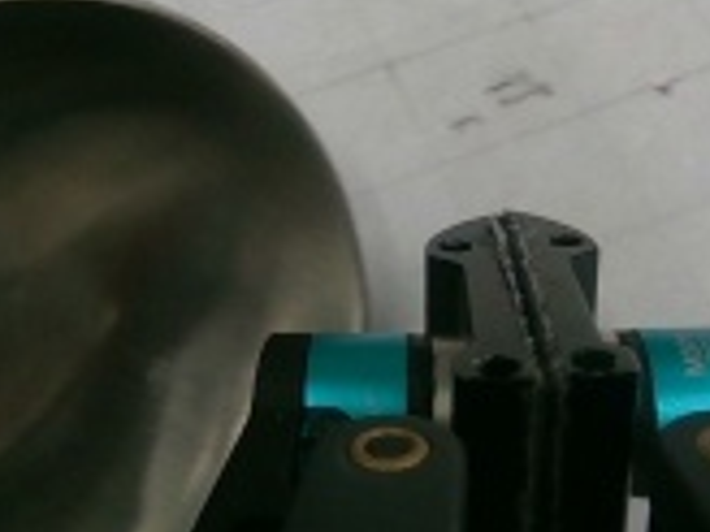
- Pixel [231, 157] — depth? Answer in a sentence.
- The distance between the lens and pixel [231, 157] is 10.3 centimeters.
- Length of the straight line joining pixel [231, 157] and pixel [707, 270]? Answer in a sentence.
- The 3D distance between pixel [231, 157] and pixel [707, 270] comes to 6.2 centimeters.
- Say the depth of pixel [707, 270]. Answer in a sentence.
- The depth at pixel [707, 270] is 11.8 centimeters.
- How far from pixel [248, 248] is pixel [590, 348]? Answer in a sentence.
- A string stretched from pixel [590, 348] to pixel [248, 248] would measure 4.2 centimeters.
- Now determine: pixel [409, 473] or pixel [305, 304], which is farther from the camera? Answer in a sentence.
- Comparing pixel [305, 304] and pixel [409, 473], the more distant object is pixel [305, 304].
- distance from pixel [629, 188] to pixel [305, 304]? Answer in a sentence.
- As the crow flies, pixel [629, 188] to pixel [305, 304] is 5.0 centimeters.
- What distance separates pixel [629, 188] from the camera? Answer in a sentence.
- From the lens, pixel [629, 188] is about 12.5 centimeters away.
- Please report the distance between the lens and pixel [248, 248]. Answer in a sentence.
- The depth of pixel [248, 248] is 10.3 centimeters.
